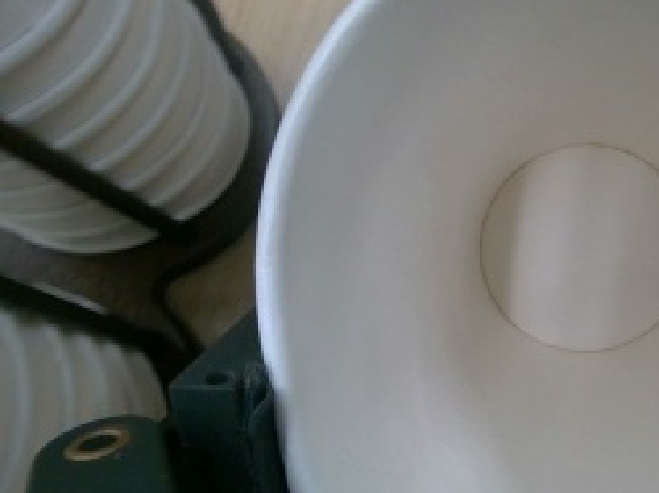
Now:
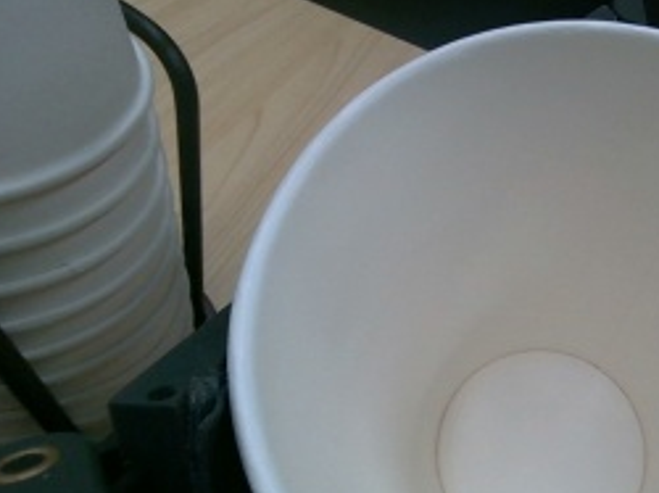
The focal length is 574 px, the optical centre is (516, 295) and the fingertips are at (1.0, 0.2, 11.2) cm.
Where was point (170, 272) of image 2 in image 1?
[169, 10]
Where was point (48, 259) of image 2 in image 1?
[8, 25]
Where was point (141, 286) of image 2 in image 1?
[142, 34]
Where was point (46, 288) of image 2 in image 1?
[25, 62]
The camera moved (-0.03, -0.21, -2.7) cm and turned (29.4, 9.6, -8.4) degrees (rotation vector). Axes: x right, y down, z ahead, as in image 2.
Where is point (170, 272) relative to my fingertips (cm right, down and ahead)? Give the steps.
In image 1: (169, 10)
Lens distortion: small
Corrected for the turn = (169, 10) rotated by (-29.4, -9.6, 8.4) degrees = (106, 260)
Parallax in x = 106 - 170 = -64 px
Pixels from centre = 106 - 516 = -410 px
Depth = (focal length · move right - pixels from centre · move ahead) / parallax = (574 · (-0.03) - (-410) · (-2.7)) / (-64) = (-17.22 - 1107) / (-64) = -1124.22 / (-64) = 17.6 cm
Right of the camera = (x - centre x) · depth / focal length = (170 - 516) · 17.6 / 574 = -10.6 cm
Down from the camera = (y - centre y) · depth / focal length = (272 - 295) · 17.6 / 574 = -0.7 cm
Offset = (right, down, depth) - fingertips = (-10.6, -0.7, 17.6) - (1.0, 0.2, 11.2) = (-11.6, -0.9, 6.4) cm
Would closing now pinch that exact spot? no
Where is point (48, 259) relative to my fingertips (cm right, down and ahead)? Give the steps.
In image 1: (8, 25)
Lens distortion: small
Corrected for the turn = (8, 25) rotated by (-29.4, -9.6, 8.4) degrees = (-75, 242)
Parallax in x = -75 - 48 = -123 px
Pixels from centre = -75 - 516 = -591 px
Depth = (focal length · move right - pixels from centre · move ahead) / parallax = (574 · (-0.03) - (-591) · (-2.7)) / (-123) = (-17.22 - 1595.7) / (-123) = -1612.92 / (-123) = 13.1 cm
Right of the camera = (x - centre x) · depth / focal length = (48 - 516) · 13.1 / 574 = -10.7 cm
Down from the camera = (y - centre y) · depth / focal length = (259 - 295) · 13.1 / 574 = -0.8 cm
Offset = (right, down, depth) - fingertips = (-10.7, -0.8, 13.1) - (1.0, 0.2, 11.2) = (-11.7, -1.0, 1.9) cm
Would closing now pinch that exact spot? no
